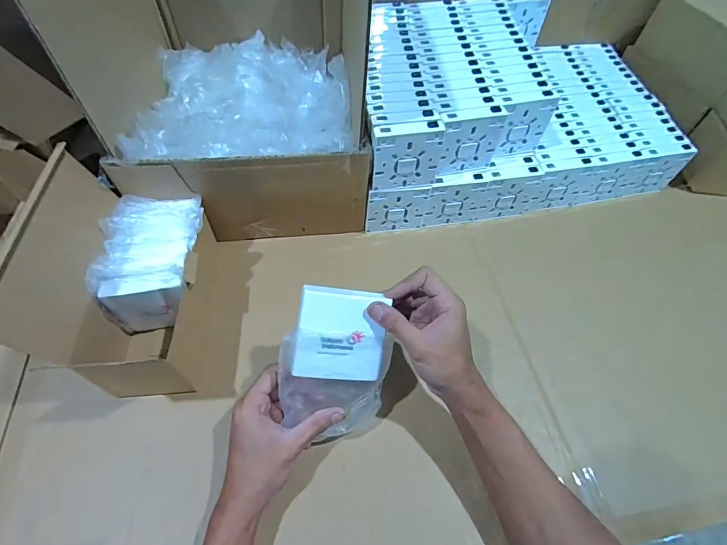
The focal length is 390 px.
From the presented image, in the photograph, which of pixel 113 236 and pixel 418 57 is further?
pixel 418 57

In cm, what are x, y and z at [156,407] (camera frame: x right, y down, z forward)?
(-23.2, 15.1, 43.1)

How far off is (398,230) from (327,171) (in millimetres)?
161

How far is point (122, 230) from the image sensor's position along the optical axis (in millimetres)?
436

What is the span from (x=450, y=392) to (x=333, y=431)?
5.06 inches

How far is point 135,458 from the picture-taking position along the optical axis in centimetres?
40.8

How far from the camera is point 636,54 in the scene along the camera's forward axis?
73.8cm

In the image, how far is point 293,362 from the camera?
1.191ft

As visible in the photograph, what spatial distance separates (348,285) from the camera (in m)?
0.539

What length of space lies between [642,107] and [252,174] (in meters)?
0.648

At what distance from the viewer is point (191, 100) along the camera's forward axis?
515 millimetres

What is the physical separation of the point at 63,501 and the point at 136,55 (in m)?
0.533

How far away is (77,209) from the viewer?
40.0 cm

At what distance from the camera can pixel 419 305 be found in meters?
0.395

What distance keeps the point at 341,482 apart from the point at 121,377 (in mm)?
251

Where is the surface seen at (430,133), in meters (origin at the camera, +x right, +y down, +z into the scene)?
(0.080, -0.166, 0.460)

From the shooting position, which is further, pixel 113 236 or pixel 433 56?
pixel 433 56

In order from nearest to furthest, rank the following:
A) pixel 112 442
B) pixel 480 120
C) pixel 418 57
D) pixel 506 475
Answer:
pixel 506 475
pixel 112 442
pixel 480 120
pixel 418 57

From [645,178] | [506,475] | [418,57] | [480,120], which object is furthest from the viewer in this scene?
[645,178]

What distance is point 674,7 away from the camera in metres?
0.663

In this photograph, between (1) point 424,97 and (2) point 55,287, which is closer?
(2) point 55,287

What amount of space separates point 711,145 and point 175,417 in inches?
35.39

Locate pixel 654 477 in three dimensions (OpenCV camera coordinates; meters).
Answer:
(0.335, 0.236, 0.445)
